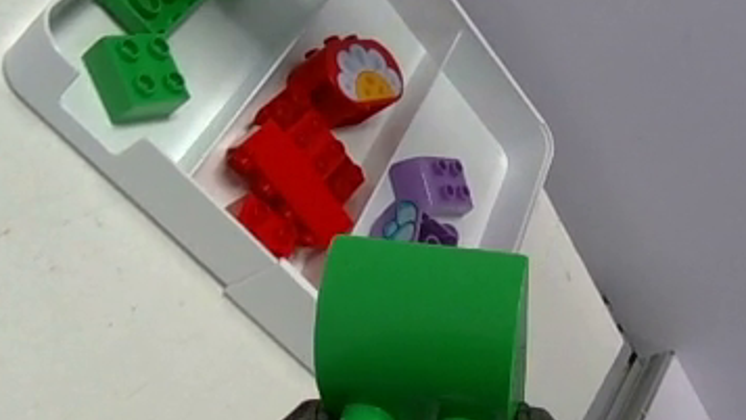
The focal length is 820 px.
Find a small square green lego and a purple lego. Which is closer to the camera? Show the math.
Small square green lego: pixel (132, 72), depth ≈ 34.5 cm
Purple lego: pixel (431, 182), depth ≈ 49.3 cm
Depths: 34.5 < 49.3
Closer: small square green lego
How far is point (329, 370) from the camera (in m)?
0.13
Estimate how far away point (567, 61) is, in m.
0.65
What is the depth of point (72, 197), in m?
0.34
